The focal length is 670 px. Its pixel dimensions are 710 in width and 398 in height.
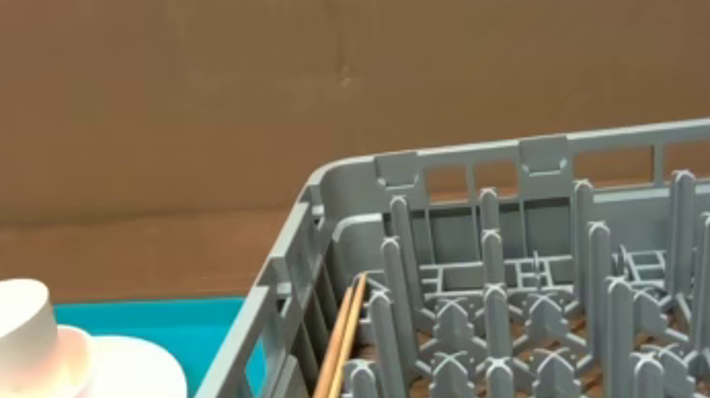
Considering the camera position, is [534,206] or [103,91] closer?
[534,206]

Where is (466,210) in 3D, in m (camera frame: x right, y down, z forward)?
(0.076, 0.008, 0.458)

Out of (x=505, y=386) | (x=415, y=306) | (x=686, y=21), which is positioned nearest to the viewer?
(x=505, y=386)

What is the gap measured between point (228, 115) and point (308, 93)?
0.086 m

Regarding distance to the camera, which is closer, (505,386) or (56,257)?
(505,386)

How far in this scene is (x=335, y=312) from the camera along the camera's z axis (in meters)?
0.430

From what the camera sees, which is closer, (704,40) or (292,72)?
(704,40)

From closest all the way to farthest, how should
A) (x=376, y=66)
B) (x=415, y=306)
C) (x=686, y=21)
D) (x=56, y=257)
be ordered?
1. (x=415, y=306)
2. (x=686, y=21)
3. (x=376, y=66)
4. (x=56, y=257)

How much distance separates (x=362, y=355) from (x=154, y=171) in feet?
1.245

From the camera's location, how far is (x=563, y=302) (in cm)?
42.1

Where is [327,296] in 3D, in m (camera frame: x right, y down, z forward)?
(-0.018, 0.063, 0.425)

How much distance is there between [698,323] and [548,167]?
0.132 meters

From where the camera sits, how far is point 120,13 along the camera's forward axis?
2.061 ft

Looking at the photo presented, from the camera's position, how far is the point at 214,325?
1.557ft

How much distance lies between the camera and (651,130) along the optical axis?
0.412 m

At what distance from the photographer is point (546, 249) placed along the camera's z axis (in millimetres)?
457

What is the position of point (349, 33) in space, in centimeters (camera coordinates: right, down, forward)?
(-0.5, -14.5, 59.4)

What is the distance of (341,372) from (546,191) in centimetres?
18.2

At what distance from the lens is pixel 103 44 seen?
0.644 m

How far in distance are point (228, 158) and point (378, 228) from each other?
0.255m

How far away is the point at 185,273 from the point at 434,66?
28.3cm

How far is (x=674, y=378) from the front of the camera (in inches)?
13.03

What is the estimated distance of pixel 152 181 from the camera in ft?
2.291
